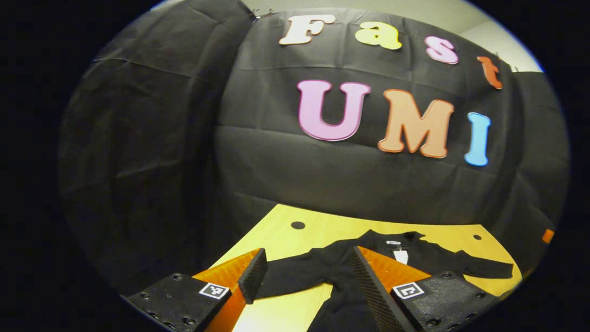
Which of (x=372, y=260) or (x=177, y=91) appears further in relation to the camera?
(x=177, y=91)

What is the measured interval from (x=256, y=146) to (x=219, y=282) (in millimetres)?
797

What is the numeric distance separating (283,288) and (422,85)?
102.3cm

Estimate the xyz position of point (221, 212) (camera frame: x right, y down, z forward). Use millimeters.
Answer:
(-457, 318, 957)

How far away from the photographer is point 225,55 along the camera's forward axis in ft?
2.365

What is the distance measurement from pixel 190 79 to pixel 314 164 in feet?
2.344

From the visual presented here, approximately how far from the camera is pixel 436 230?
1.688 ft

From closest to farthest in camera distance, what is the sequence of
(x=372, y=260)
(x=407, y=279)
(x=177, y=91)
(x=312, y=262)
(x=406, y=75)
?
1. (x=407, y=279)
2. (x=372, y=260)
3. (x=312, y=262)
4. (x=177, y=91)
5. (x=406, y=75)

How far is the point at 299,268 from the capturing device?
39.2 centimetres

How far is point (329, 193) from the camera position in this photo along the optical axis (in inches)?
29.82

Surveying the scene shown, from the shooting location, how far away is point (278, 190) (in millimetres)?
830

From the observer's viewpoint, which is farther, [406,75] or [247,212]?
[247,212]

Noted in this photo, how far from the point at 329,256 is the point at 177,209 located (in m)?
0.626

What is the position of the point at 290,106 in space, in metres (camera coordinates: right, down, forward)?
(-0.028, -0.319, 0.774)

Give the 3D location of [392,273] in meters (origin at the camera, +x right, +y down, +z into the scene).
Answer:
(0.063, 0.083, 0.080)

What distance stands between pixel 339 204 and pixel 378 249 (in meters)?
0.336

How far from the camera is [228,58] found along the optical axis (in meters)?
0.756

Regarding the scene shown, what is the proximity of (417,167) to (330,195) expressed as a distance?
429mm

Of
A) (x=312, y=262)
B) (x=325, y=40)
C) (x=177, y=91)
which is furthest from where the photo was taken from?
(x=325, y=40)

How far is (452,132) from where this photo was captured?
0.535 metres

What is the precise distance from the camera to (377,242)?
479mm

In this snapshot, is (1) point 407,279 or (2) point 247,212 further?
(2) point 247,212

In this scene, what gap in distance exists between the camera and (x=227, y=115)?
2.819 ft
